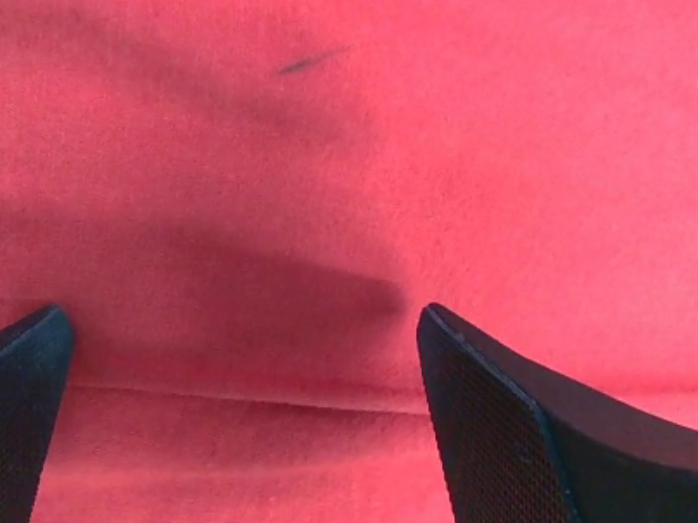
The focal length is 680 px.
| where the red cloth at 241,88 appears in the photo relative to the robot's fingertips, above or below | above |
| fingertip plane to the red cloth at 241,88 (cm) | 2.9 |
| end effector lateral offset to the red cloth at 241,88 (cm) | 0.1 right |
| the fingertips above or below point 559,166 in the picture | below |
